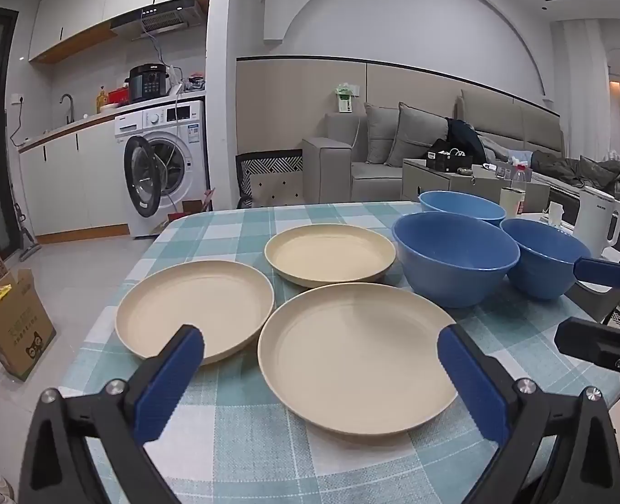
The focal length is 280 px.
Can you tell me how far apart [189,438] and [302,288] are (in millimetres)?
243

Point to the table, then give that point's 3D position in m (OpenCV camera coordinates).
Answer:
(242, 452), at (-0.053, 0.151, 0.167)

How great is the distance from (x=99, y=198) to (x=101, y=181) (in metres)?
0.128

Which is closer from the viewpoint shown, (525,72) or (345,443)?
(345,443)

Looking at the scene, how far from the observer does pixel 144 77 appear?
1.293 m

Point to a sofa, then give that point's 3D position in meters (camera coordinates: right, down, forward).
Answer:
[375,172], at (0.410, -0.499, 1.674)

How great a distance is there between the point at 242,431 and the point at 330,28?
2.502 metres

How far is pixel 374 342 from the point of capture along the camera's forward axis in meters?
0.272

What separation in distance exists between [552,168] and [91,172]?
11.489 ft

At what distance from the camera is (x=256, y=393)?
0.222m

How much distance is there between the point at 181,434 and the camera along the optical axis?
17.4cm

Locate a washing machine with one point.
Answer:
(164, 166)

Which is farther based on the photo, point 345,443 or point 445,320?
point 445,320

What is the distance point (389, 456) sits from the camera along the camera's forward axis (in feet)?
0.527

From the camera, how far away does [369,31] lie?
69.40 inches

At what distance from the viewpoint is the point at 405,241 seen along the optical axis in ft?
1.178

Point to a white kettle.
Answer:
[597, 223]

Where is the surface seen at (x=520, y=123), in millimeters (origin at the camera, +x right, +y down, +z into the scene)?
(2236, -1362, 2117)

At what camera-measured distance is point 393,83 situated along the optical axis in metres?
1.972

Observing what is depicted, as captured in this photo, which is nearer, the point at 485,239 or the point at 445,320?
the point at 445,320

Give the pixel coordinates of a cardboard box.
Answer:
(8, 320)

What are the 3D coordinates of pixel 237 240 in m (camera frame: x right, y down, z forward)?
(-0.138, -0.021, 0.521)
